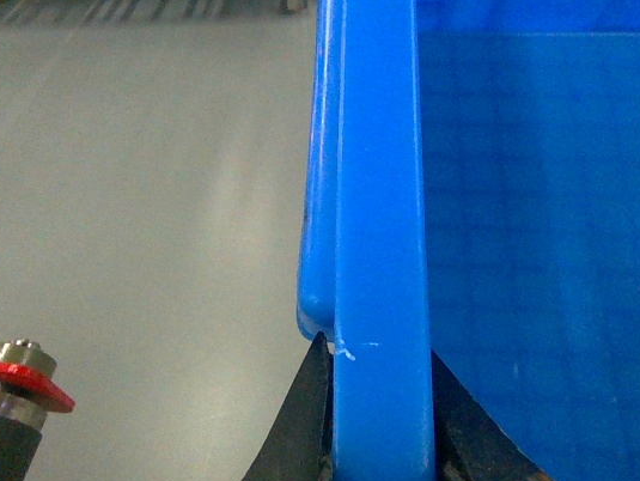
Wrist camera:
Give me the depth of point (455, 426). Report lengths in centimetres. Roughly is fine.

about 7 cm

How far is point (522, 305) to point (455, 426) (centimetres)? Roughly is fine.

about 18 cm

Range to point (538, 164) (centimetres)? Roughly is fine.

about 26 cm

